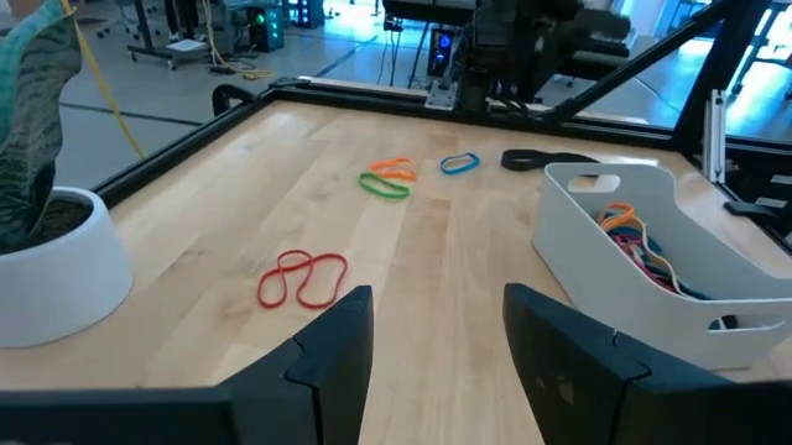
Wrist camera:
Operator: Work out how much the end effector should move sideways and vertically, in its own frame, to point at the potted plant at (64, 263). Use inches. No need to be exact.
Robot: 9 in left, 2 in down
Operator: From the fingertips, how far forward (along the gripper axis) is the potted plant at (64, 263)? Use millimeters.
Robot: Roughly 137 mm
